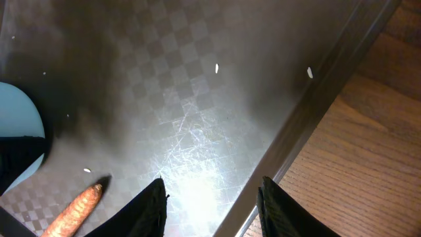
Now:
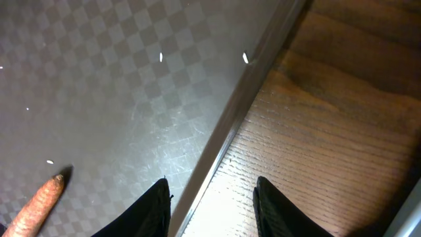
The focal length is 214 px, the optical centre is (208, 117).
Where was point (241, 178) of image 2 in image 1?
hidden
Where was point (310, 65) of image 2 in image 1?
[360, 82]
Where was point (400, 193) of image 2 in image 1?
out of view
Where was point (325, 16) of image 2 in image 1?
[382, 32]
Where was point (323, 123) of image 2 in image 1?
[369, 142]
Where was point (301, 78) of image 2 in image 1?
[350, 94]
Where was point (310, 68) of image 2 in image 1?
[361, 84]
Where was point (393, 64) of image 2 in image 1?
out of view
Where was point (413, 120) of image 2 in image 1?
out of view
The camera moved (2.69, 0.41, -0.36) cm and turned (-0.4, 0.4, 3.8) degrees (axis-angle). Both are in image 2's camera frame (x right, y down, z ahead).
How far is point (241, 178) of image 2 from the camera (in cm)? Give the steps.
In image 1: hidden, so can't triangulate
Estimated depth ~ 16.2 cm
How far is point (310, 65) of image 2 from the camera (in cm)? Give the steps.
In image 1: (360, 82)
Lens distortion: small
Corrected for the turn = (360, 82) rotated by (0.4, -0.4, -3.8) degrees = (355, 71)
Shift in x = 355 - 310 = 45 px
Pixels from centre = 355 - 208 = 147 px
Depth = (focal length * move right - pixels from centre * move ahead) / shift = (214 * 2.69 - 147 * (-0.36)) / 45 = (575.66 - (-52.92)) / 45 = 628.58 / 45 = 14.0 cm
